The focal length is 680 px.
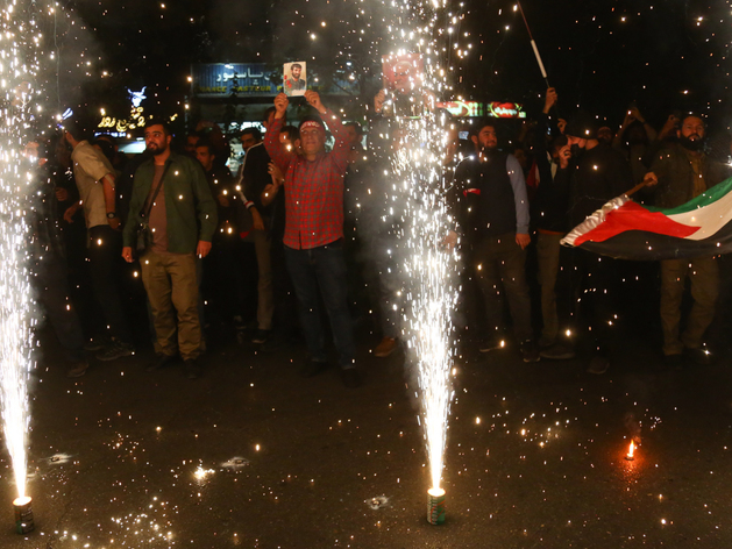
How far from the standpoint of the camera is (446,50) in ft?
32.5

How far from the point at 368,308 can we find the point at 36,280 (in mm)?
3540

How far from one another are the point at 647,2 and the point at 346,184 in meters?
5.99

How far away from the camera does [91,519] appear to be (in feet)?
11.3

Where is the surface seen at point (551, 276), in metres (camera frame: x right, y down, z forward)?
(1.71, 0.02, 6.36)

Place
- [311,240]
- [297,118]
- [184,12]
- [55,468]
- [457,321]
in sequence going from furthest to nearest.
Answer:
1. [297,118]
2. [184,12]
3. [457,321]
4. [311,240]
5. [55,468]

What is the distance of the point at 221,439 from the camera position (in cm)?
447

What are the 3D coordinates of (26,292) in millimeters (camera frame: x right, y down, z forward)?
(-3485, 185, 6847)

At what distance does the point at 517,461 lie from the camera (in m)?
4.05

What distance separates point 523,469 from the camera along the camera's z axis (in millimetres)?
3943

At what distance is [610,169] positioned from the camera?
19.6 ft

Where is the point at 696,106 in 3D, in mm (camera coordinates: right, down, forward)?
(4420, -2252, 9282)

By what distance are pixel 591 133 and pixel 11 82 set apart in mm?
6698

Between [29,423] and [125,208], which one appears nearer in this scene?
[29,423]

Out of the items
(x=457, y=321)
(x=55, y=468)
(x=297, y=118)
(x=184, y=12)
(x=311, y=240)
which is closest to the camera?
(x=55, y=468)

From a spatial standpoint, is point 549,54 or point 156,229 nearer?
point 156,229

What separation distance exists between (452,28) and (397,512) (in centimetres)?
883

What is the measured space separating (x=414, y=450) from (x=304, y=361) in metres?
2.20

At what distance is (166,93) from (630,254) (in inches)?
284

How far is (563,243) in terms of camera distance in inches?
230

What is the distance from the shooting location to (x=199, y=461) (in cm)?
412

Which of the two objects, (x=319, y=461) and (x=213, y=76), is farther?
(x=213, y=76)

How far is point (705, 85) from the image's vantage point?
31.4 ft
